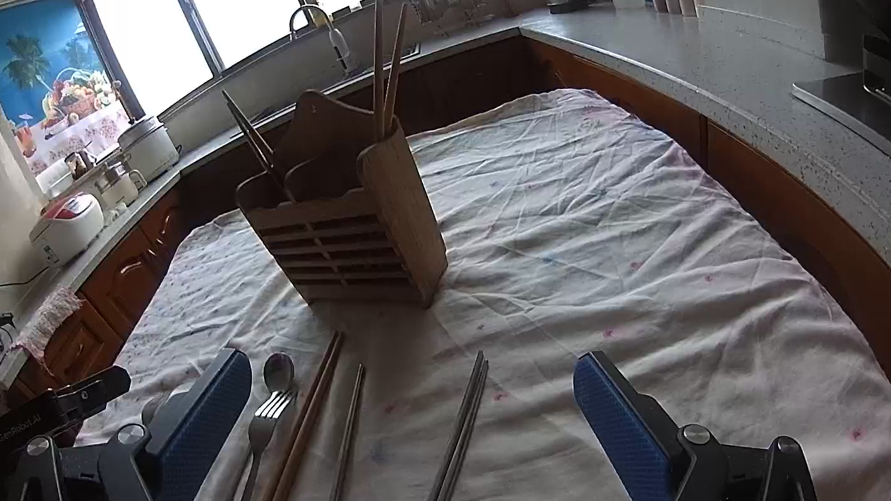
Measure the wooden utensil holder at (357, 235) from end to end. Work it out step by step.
Real size ~ 18.4 cm
Opposite edges: (296, 106), (372, 300)
Size in pixels = sqrt((372 - 296)**2 + (300 - 106)**2) = 208 px
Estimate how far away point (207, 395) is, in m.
0.086
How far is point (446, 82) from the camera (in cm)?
121.8
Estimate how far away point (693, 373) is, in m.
0.174
